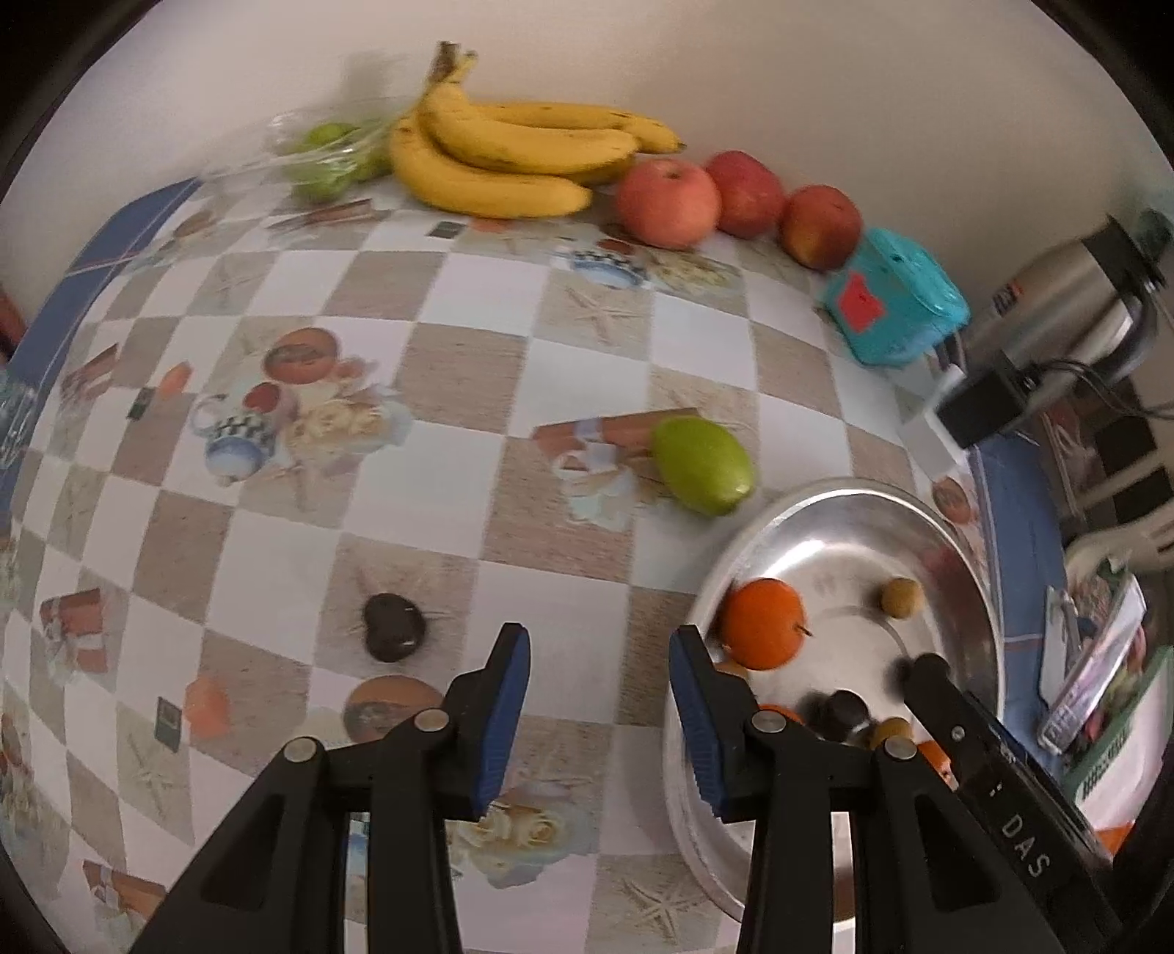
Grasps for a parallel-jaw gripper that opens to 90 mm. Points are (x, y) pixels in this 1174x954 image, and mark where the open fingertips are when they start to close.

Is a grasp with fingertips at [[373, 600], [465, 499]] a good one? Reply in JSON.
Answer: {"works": false, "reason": "finger_hits_object"}

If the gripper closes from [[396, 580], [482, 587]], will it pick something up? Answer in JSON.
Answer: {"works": false, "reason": "slips"}

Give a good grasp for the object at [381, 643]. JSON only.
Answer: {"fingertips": [[384, 686], [416, 575]]}

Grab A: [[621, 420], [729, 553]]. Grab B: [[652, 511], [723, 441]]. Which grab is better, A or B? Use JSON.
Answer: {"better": "B", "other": "blocked"}

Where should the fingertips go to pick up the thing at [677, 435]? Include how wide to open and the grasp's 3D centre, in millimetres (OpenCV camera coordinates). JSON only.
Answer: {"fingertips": [[624, 499], [755, 463]], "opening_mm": 74, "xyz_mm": [47, -17, 208]}

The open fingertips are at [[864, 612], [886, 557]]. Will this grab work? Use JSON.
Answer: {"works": false, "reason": "slips"}

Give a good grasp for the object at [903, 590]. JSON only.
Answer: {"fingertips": [[884, 562], [898, 639]]}

